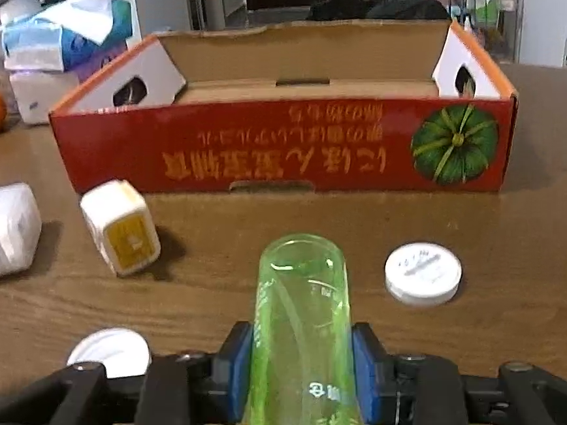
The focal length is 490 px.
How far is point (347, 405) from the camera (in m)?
0.115
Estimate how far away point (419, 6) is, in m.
1.422
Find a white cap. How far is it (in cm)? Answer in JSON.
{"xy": [422, 273], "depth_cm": 24.7}
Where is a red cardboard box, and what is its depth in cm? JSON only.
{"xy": [335, 106], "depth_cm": 29.2}
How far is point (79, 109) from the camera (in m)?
0.348
